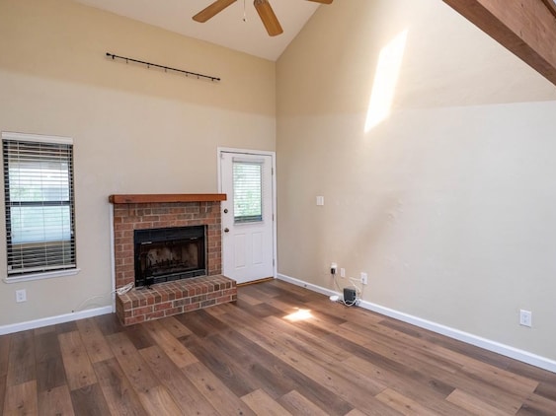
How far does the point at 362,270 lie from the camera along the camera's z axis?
3907 millimetres

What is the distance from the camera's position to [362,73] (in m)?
3.83

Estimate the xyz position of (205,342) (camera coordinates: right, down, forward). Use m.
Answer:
(-0.67, 1.26, 3.10)

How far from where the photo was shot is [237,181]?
495 cm

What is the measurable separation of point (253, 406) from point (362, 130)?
3024mm

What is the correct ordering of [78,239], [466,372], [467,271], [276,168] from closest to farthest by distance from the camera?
[466,372]
[467,271]
[78,239]
[276,168]

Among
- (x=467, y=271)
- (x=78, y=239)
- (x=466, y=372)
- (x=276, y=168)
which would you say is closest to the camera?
(x=466, y=372)

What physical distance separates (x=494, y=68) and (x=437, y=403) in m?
2.62

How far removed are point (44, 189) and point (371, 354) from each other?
143 inches

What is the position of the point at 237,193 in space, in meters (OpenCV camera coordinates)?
(-0.60, -0.21, 4.95)

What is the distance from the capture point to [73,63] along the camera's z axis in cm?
366

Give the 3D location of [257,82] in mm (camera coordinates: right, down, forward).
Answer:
(-312, -1944, 5094)

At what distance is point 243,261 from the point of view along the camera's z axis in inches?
198

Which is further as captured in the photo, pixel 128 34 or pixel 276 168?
pixel 276 168

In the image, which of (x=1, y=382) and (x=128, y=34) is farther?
(x=128, y=34)

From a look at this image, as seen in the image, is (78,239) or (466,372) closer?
(466,372)

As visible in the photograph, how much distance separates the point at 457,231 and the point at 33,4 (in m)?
4.76

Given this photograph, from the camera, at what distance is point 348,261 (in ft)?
13.4

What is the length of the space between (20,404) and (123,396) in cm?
65

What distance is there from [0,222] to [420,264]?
4.17 metres

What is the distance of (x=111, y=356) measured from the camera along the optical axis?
2884 millimetres

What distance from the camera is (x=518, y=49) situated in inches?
60.3

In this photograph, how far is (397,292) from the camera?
11.5ft
